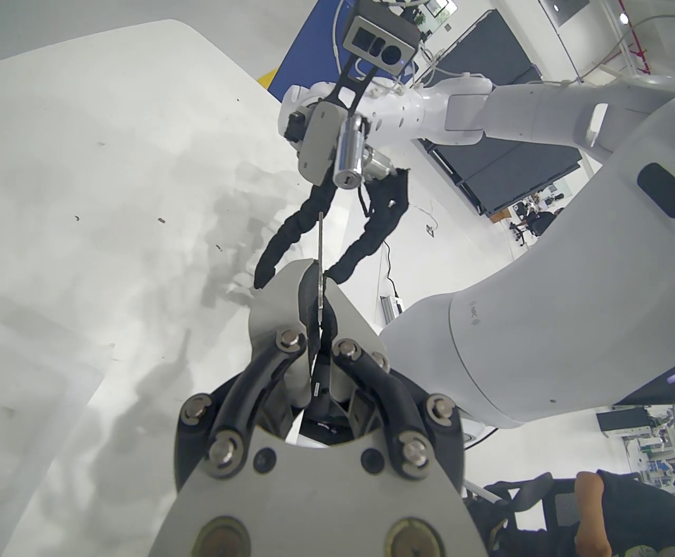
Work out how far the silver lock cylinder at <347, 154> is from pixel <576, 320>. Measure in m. approx. 0.282 m
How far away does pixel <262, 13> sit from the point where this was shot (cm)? approx. 252.1 cm
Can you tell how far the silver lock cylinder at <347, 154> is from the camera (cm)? approx. 15.9 cm
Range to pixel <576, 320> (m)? approx. 0.240 m
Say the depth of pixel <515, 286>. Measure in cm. approx. 31.6 cm
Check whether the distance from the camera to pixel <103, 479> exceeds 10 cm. yes
